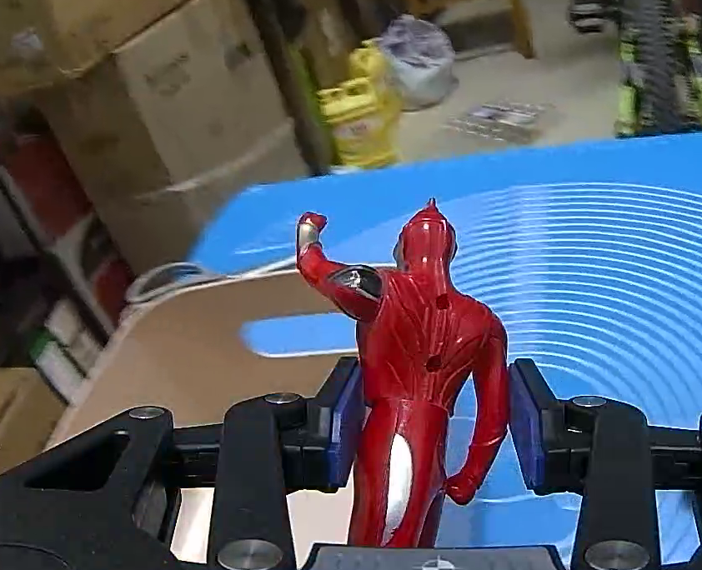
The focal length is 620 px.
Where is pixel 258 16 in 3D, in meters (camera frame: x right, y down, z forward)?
(-0.212, -0.567, 1.242)

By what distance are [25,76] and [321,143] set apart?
768 millimetres

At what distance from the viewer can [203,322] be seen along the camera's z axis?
0.377 m

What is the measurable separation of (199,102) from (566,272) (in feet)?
2.690

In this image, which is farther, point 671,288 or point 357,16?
point 357,16

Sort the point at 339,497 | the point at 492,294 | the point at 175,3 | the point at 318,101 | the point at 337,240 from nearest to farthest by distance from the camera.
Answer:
1. the point at 339,497
2. the point at 492,294
3. the point at 337,240
4. the point at 175,3
5. the point at 318,101

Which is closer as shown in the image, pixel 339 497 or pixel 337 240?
pixel 339 497

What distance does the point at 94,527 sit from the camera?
6.4 cm

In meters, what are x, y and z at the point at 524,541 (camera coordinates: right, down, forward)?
(0.087, 0.137, 0.301)

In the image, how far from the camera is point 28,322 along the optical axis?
107.9 cm

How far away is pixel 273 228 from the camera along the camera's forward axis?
630mm

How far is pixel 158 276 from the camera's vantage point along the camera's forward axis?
613 millimetres

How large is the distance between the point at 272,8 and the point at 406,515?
1310 millimetres

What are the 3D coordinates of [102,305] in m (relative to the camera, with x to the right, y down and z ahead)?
(-0.518, 0.049, 1.231)

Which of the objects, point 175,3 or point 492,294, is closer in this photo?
point 492,294

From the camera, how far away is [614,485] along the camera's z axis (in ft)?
0.233

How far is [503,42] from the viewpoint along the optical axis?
2043 mm

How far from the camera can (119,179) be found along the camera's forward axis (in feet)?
3.498

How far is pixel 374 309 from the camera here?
13.7cm

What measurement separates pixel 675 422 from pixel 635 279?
0.127m

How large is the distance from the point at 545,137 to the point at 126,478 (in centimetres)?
149.1

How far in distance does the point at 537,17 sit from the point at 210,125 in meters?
1.556

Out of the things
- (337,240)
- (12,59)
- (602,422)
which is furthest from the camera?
(12,59)
